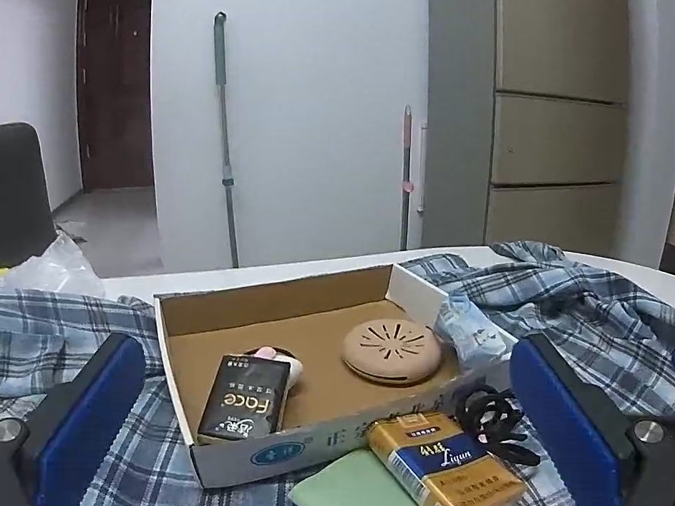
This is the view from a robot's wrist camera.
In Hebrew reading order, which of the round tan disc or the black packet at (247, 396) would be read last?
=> the black packet
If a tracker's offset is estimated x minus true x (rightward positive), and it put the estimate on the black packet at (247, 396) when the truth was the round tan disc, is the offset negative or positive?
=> negative
